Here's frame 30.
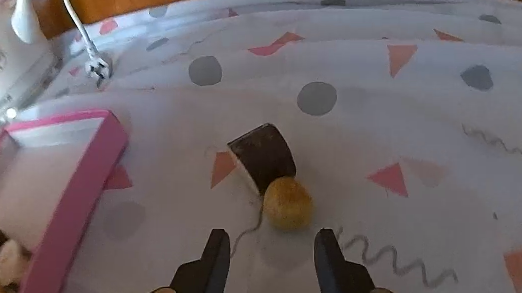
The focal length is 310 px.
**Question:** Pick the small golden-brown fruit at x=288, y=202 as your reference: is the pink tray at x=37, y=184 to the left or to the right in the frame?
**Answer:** Left

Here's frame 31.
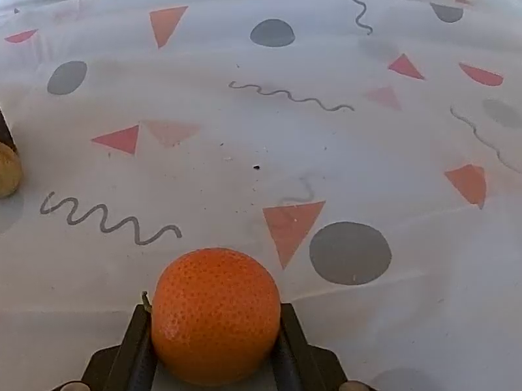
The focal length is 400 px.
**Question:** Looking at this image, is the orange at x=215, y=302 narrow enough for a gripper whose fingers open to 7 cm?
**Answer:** Yep

